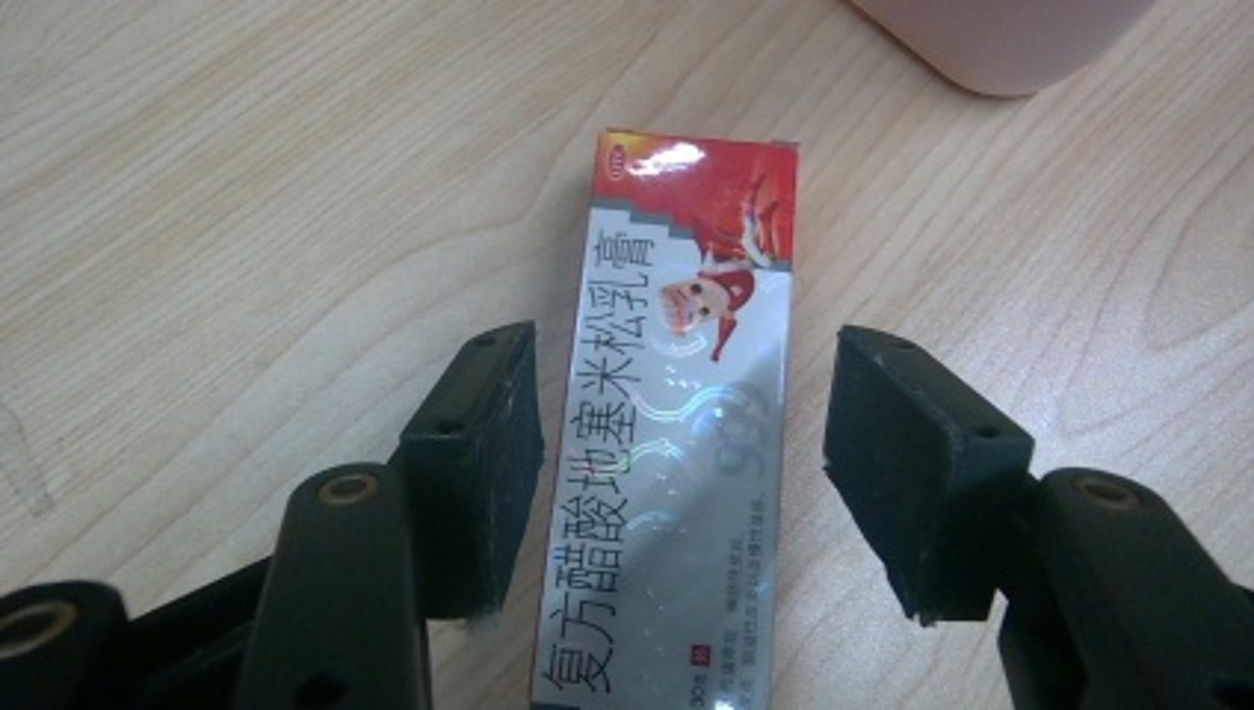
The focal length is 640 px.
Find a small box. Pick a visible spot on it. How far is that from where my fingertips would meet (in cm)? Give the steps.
Where the fingertips would meet: at (685, 392), depth ≈ 11.2 cm
Small box: at (681, 430), depth ≈ 11.2 cm
Ahead = object depth − fingertip depth = 11.2 − 11.2 = 0.0 cm
Right of the fingertips ≈ -0.1 cm
Down from the fingertips ≈ 0.7 cm
Straight-line distance = √(ahead² + right² + down²) = √(0.0² + (-0.1)² + 0.7²) = 0.7 cm
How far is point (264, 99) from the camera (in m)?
0.157
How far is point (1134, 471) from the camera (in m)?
0.130
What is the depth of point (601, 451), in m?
0.111
